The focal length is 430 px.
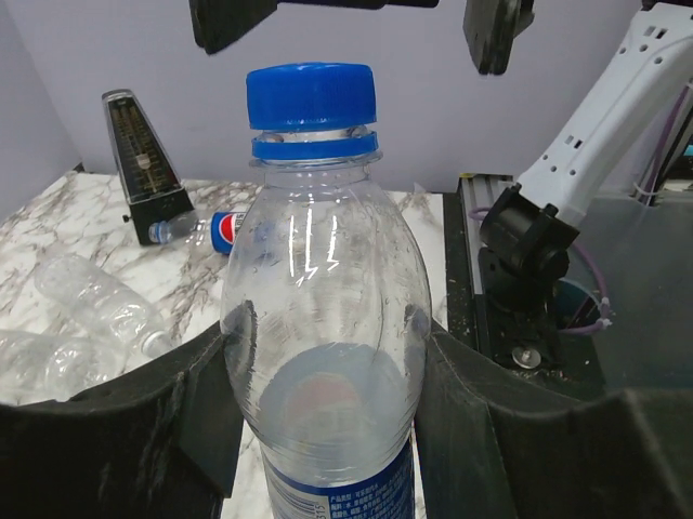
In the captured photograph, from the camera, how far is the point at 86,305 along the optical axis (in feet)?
1.541

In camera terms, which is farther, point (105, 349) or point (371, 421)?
point (105, 349)

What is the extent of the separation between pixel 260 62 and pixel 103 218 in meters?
0.357

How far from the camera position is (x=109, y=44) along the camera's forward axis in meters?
0.681

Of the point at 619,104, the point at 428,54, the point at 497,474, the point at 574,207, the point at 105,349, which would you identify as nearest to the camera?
the point at 497,474

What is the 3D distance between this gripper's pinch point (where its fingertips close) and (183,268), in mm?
492

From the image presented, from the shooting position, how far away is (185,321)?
1.689 ft

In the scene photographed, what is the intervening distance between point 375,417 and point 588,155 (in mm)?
370

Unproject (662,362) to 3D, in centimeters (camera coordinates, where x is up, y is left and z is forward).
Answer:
(-10.7, -34.1, 45.7)

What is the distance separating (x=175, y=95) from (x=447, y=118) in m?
0.461

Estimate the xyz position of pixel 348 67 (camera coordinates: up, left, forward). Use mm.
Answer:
(40, 0, 86)

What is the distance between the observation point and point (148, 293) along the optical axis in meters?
0.551

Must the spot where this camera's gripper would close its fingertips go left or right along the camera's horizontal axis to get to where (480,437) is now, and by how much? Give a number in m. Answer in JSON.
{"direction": "right", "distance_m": 0.028}

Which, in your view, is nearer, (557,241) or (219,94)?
(557,241)

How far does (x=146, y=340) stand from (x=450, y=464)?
1.416 feet

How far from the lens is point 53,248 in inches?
24.74

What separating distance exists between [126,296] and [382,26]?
0.500 meters

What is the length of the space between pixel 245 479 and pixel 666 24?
0.511 meters

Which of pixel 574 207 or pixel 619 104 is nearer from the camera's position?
pixel 619 104

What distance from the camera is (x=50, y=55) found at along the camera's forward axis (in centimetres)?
70.8

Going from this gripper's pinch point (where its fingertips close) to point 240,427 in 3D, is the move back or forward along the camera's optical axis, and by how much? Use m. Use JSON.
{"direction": "back", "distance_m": 0.022}

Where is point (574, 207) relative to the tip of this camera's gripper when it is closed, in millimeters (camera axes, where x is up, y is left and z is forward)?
(74, -220, 251)

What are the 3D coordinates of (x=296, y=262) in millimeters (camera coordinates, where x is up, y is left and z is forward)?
(1, 12, 95)

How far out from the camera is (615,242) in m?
0.610

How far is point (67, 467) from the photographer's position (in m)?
0.053

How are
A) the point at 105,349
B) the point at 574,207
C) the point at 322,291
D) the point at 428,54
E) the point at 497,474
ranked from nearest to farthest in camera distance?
the point at 497,474 < the point at 322,291 < the point at 574,207 < the point at 105,349 < the point at 428,54

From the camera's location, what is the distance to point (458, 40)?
0.604 m
